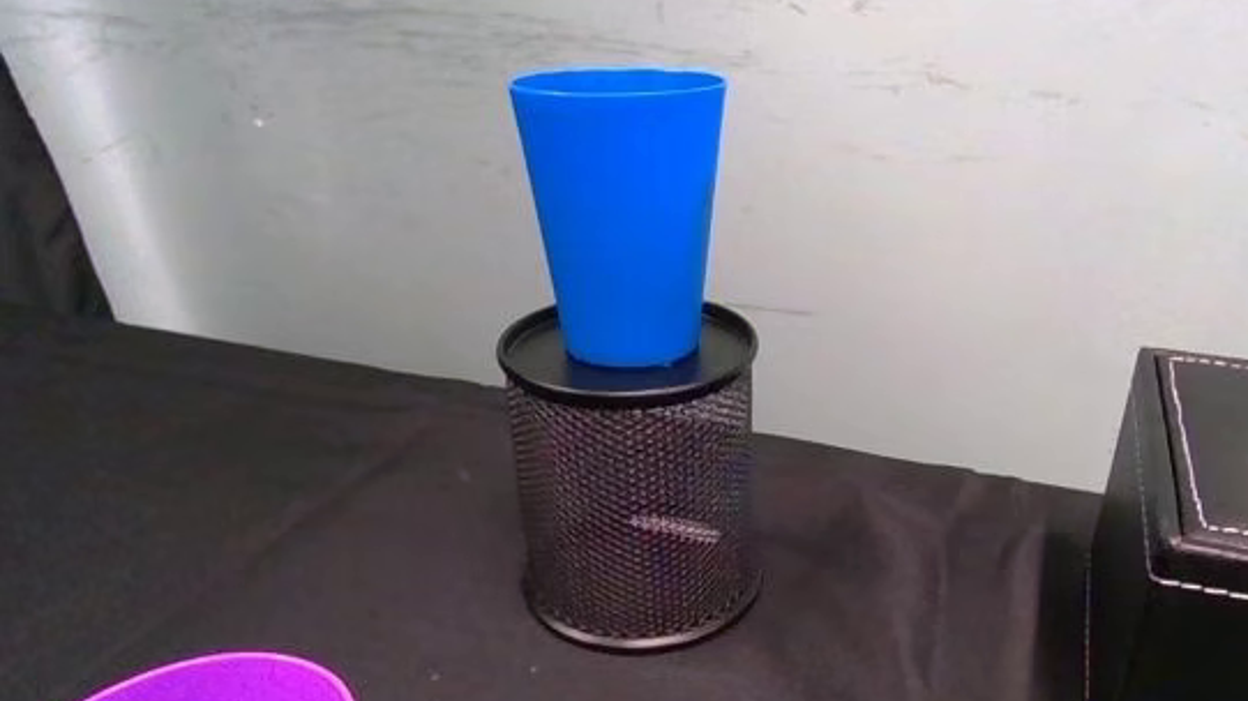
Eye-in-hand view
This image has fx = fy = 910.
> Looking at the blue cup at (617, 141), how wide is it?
5 cm
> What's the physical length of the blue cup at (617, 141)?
10 cm
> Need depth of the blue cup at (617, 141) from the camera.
24 cm
